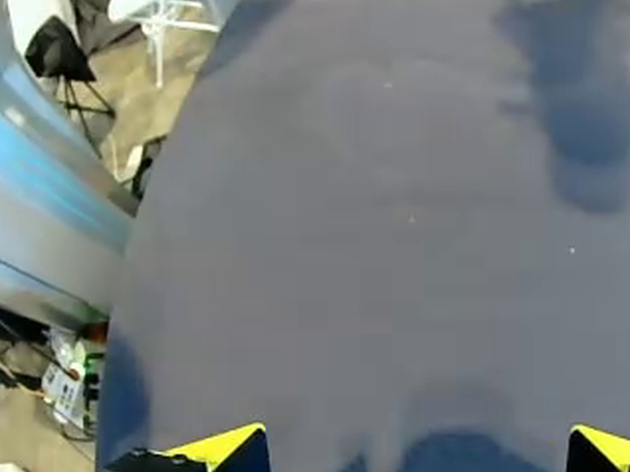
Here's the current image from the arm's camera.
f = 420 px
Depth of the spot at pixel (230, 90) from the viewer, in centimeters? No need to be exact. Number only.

41

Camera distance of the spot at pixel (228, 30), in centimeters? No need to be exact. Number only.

47

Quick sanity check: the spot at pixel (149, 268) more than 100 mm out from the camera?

Yes.

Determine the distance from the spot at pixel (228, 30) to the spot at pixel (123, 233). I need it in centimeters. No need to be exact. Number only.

40

